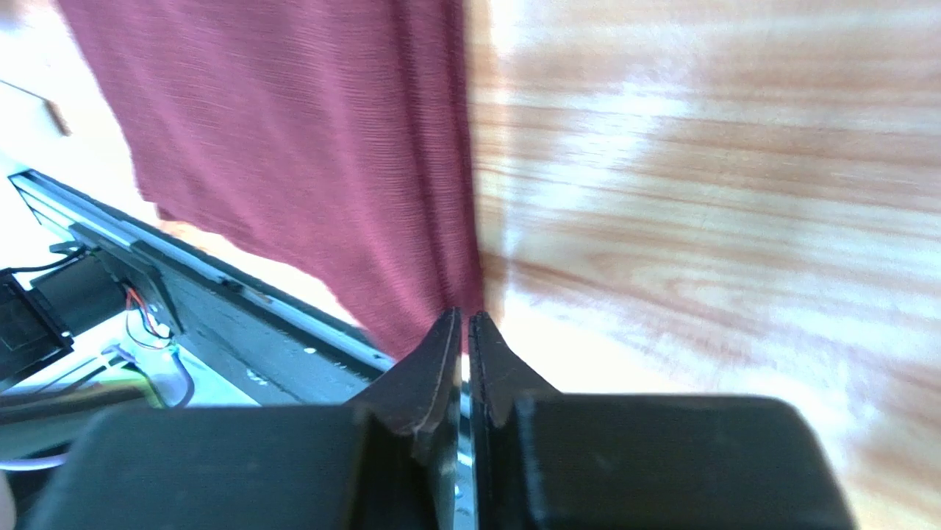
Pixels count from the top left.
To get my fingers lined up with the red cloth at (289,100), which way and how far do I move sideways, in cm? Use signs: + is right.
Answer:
-6.1
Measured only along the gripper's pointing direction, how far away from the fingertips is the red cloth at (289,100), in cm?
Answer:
6.7
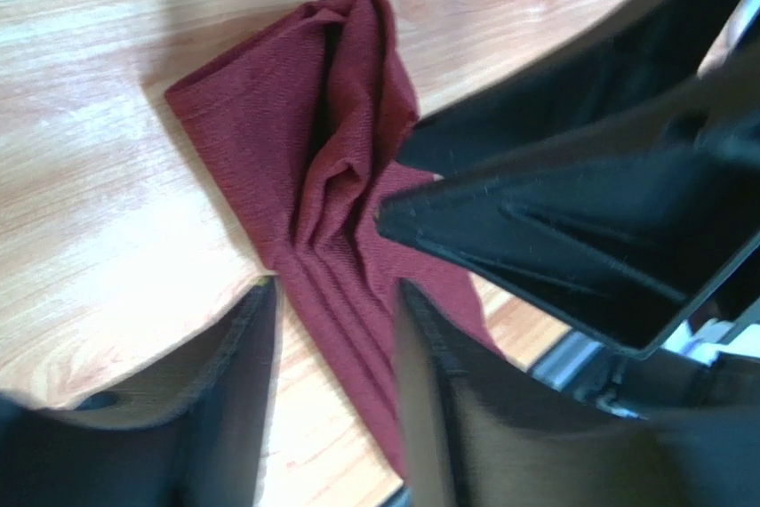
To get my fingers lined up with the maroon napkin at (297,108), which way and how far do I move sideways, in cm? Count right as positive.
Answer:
-1.5
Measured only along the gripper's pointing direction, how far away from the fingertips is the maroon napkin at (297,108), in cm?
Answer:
8.5
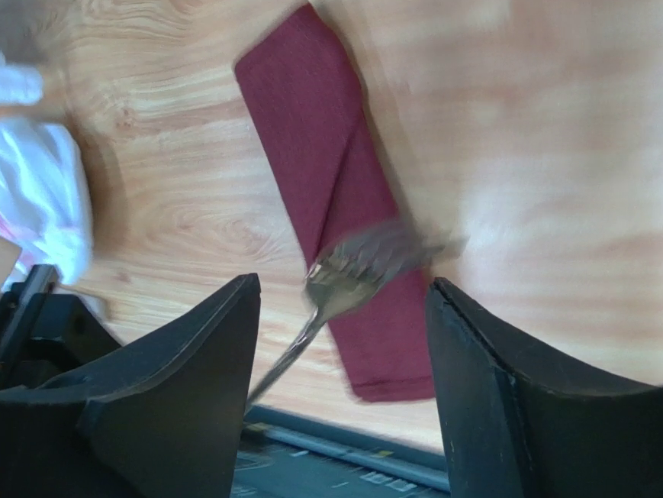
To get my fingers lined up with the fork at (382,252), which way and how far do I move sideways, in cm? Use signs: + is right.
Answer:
+2.7
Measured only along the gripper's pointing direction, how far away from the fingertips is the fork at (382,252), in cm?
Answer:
10.6
